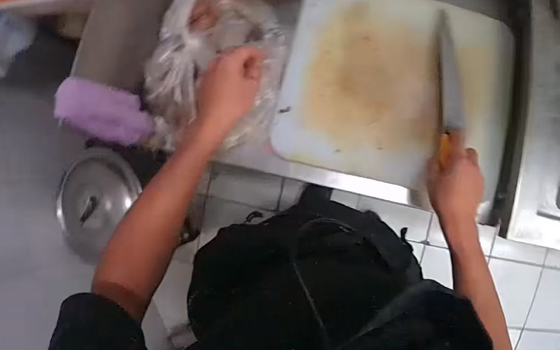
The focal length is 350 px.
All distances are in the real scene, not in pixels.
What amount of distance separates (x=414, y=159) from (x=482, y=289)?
0.812 feet

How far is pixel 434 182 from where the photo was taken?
454mm

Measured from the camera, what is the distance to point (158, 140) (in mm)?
646

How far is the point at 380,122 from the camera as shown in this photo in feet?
1.814

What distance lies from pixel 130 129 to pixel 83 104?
119mm

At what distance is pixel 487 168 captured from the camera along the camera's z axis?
521 mm

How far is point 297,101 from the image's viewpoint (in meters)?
0.574

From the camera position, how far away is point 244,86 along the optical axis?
1.427ft

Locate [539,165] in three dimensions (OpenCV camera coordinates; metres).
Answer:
(0.419, -0.019, 0.455)

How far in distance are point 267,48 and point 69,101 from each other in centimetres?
33.7

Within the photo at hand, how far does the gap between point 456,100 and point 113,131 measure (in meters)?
0.553

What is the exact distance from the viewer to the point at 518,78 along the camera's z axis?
48.8 cm

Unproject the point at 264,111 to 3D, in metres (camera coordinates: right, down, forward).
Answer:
(-0.027, -0.107, 0.582)

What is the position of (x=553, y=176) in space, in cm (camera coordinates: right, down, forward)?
(45.9, -0.2, 45.8)

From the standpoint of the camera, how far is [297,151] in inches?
22.70

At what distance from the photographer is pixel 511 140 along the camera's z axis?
501 millimetres

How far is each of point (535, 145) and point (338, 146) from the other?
0.333 metres

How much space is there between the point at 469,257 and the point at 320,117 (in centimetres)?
32.1
